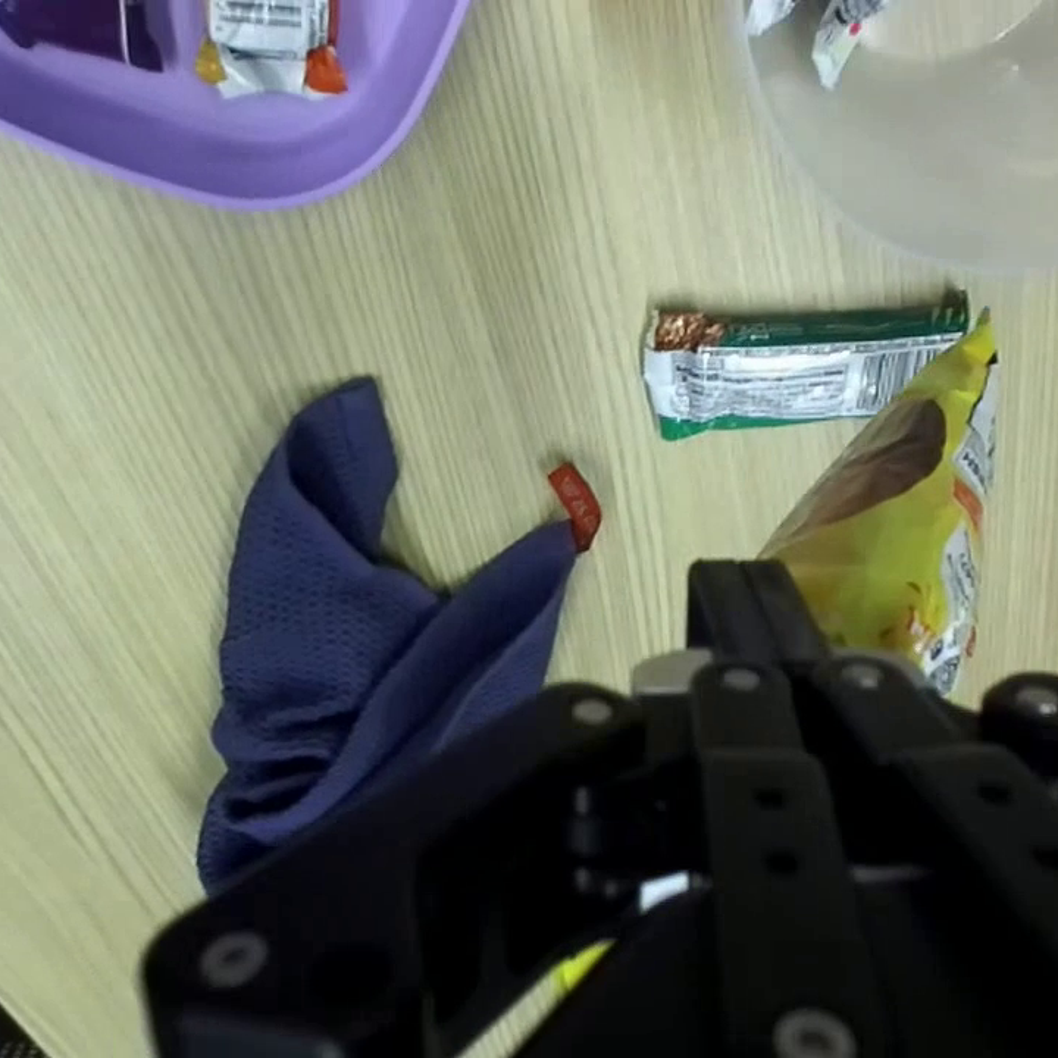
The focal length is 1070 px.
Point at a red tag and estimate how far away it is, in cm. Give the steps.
Pixel: (566, 479)
Endpoints: (563, 465), (592, 538)
Size in the image = √((592 − 563)² + (538 − 465)²) = 79 px
Physical size ≈ 3.3 cm
Depth = focal length × physical size / size in the image = 1070 × 3.3 / 79 = 44.7 cm
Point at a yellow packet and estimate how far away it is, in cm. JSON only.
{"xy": [872, 545], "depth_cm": 17.8}
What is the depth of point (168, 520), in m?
0.442
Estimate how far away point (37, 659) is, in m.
0.469
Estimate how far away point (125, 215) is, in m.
0.375
